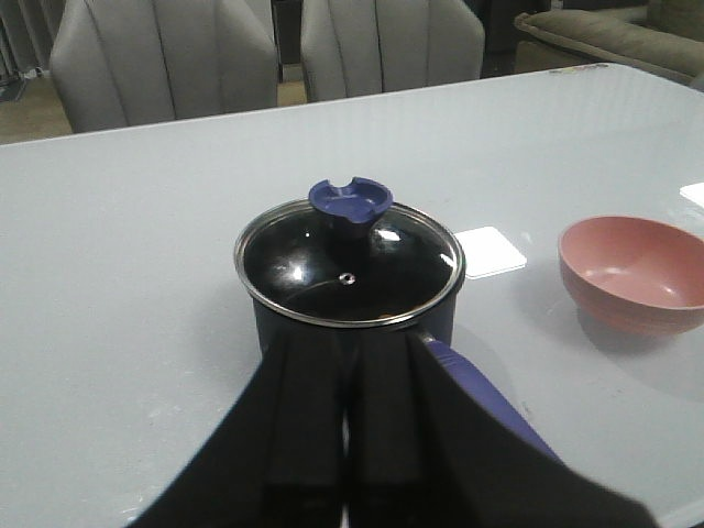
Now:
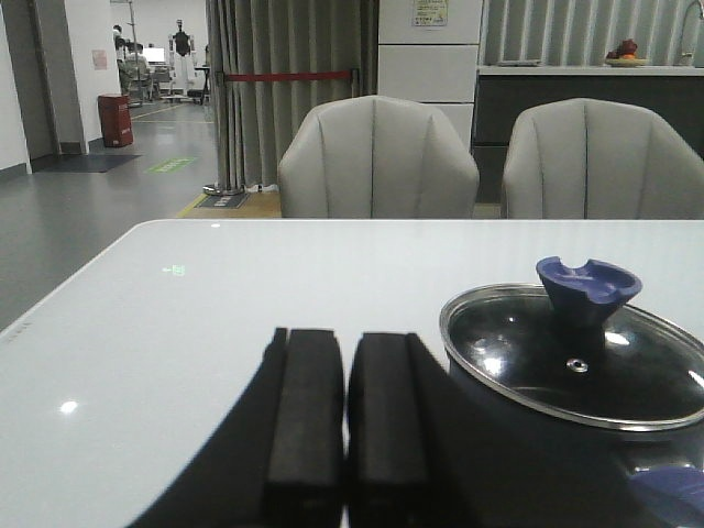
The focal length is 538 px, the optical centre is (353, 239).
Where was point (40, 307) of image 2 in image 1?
out of view
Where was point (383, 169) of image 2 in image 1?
[174, 52]
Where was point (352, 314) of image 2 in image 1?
[160, 238]
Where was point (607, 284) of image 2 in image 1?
[367, 200]
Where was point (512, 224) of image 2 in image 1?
[311, 109]
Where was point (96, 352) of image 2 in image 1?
out of view
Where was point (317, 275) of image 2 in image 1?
[116, 200]
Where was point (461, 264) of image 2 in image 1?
[264, 163]
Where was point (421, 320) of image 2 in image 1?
[230, 232]
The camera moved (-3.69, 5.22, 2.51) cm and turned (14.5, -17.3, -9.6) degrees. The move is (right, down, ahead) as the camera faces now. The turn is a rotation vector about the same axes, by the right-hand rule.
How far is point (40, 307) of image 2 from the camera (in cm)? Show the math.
Match in image 1: out of view, so can't triangulate
Depth ≈ 59.8 cm
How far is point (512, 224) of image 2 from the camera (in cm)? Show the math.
Match in image 1: (311, 109)
Lens distortion: small
Corrected for the turn = (311, 109) rotated by (-14.5, 17.3, 9.6) degrees = (486, 255)
Disparity in y = 255 − 224 = 31 px
Pixels from centre = 255 − 239 = 16 px
Depth = (focal length × move down − pixels from centre × move ahead) ÷ disparity = (538 × 5.22 − 16 × 2.51) ÷ 31 = (2808.36 − 40.16) ÷ 31 = 2768.2 ÷ 31 = 89.3 cm
